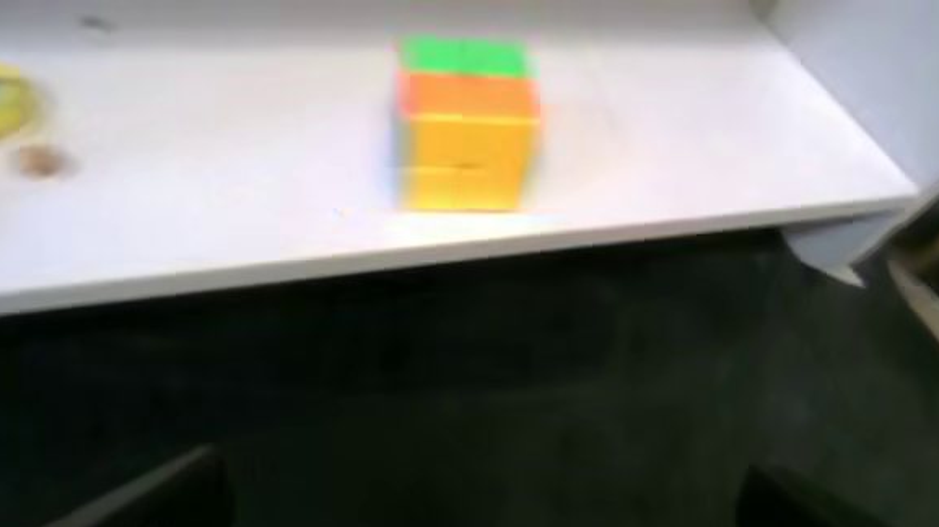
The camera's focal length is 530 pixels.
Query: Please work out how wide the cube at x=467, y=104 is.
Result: 5.0cm
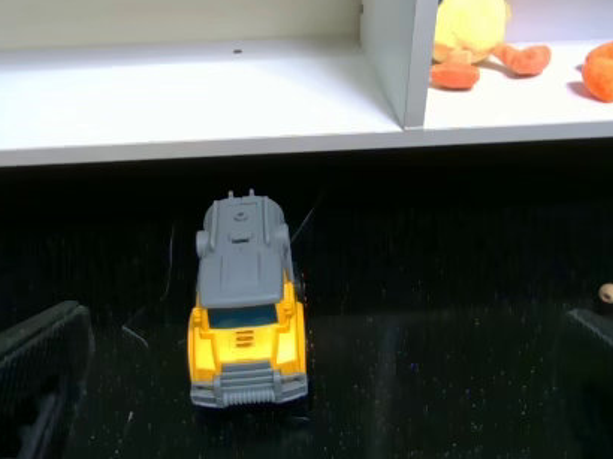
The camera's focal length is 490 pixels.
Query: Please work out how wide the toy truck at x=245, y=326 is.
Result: 5.0cm
